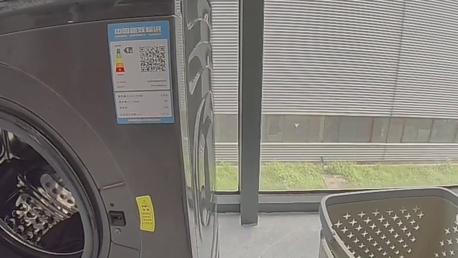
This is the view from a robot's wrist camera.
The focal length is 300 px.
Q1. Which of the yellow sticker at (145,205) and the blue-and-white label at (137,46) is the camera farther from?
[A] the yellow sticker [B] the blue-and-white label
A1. [A] the yellow sticker

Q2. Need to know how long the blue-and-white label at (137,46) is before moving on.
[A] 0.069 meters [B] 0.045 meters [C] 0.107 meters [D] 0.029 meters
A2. [C] 0.107 meters

